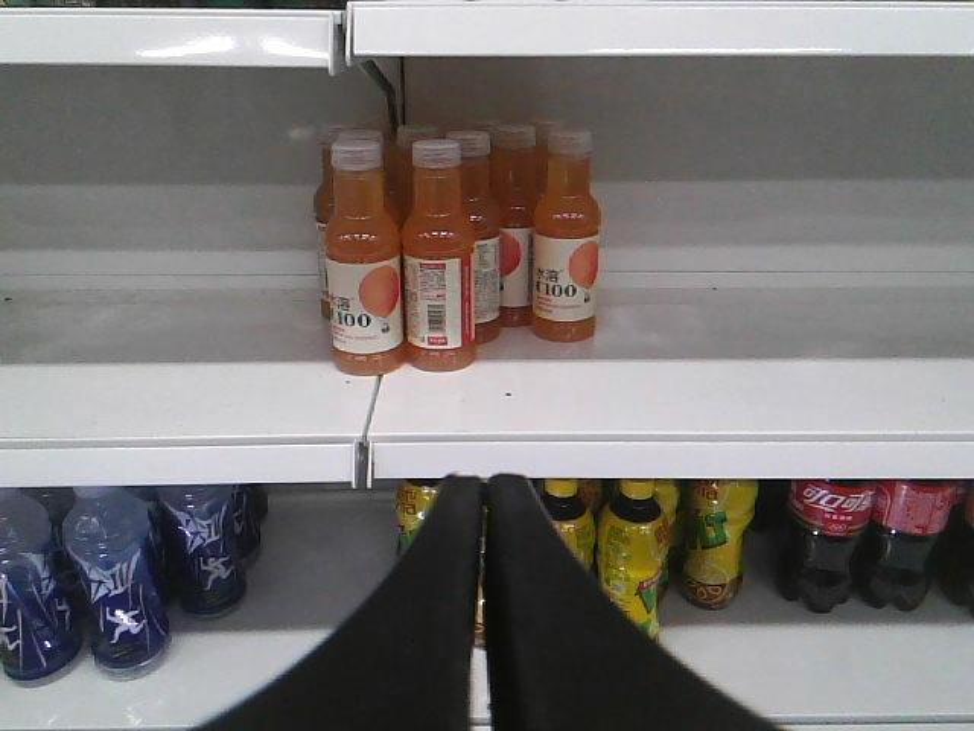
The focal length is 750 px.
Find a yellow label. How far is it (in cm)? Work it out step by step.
Location: (630, 547)
Opposite edges: (600, 569), (661, 575)
Apparent size = √((661 - 600)² + (575 - 569)²) = 61 px
Real size ≈ 5.5 cm
Distance = focal length × real size / apparent size = 750 × 5.5 / 61 = 67.6 cm
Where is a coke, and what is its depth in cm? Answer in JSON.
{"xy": [830, 510], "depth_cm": 75.5}
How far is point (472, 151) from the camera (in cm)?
65.9
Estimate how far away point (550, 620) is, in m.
0.076
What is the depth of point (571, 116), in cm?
82.1
